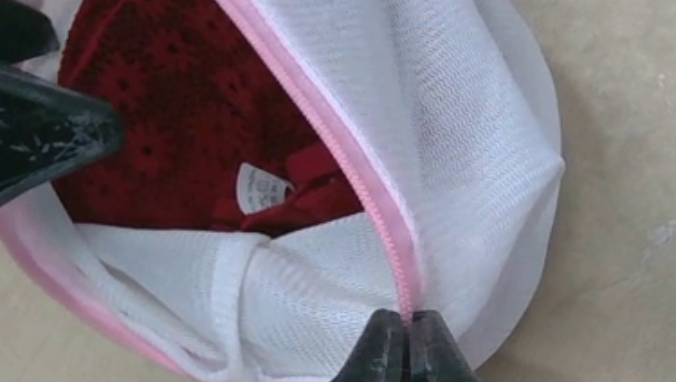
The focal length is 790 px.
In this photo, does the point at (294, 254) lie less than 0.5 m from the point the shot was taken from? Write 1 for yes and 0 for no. 1
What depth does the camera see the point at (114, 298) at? ~0.222 m
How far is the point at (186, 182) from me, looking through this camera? ~0.231 m
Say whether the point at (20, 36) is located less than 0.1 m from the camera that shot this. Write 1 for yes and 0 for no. 0
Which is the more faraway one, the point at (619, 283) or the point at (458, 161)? the point at (619, 283)
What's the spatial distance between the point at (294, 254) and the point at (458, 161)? ~0.051 m
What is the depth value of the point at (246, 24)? ~0.158 m
